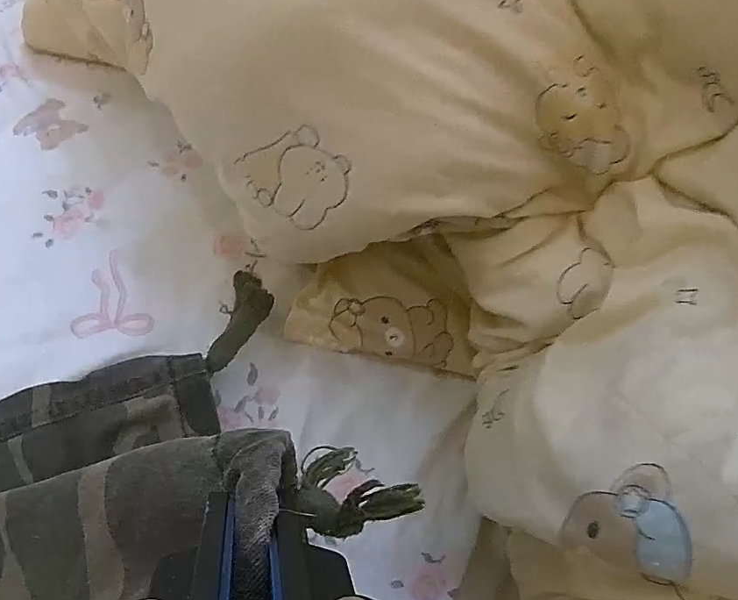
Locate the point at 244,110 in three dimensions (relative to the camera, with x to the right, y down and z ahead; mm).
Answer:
(-49, -80, 211)

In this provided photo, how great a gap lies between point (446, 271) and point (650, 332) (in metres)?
0.133

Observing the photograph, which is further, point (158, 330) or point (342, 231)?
point (158, 330)

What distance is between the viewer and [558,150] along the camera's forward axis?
21.0cm

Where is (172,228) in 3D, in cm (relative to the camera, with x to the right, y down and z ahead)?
(-12.6, -4.9, 33.3)

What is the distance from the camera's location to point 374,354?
0.317 meters

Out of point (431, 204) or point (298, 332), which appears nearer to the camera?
point (431, 204)

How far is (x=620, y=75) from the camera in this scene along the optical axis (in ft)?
0.647

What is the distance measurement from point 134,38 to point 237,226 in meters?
0.144

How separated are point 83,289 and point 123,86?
0.704ft

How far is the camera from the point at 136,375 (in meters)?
0.255

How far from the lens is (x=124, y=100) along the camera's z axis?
39.3 centimetres

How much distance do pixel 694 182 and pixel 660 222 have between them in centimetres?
2.5

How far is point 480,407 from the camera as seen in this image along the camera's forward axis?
10.26 inches

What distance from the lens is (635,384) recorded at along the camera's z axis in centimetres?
16.9

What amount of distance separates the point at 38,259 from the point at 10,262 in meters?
0.020

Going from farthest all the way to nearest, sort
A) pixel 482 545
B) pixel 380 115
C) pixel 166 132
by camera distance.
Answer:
1. pixel 166 132
2. pixel 482 545
3. pixel 380 115

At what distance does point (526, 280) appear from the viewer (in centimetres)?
23.6

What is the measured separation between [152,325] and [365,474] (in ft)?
0.485

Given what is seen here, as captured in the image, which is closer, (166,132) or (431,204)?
(431,204)

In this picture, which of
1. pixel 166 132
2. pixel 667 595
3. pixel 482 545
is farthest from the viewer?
pixel 166 132

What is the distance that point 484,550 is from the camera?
0.268 meters

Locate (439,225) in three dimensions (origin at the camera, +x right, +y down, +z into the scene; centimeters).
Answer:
(3.1, -3.3, 23.3)
